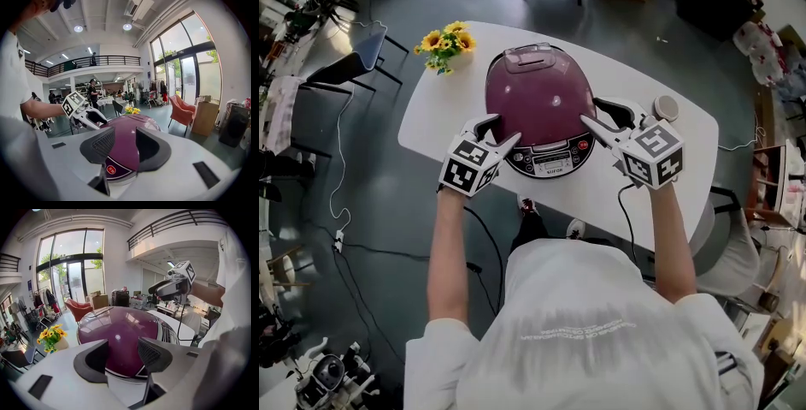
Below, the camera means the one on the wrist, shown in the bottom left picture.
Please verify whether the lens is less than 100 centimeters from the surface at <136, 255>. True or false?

false

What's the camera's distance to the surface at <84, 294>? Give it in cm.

~258.1 centimeters

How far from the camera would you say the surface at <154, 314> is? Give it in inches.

~27.1 inches

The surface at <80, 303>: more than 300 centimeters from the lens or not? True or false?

false

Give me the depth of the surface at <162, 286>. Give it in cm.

~15.9 centimeters

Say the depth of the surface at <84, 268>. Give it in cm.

~212.6 centimeters

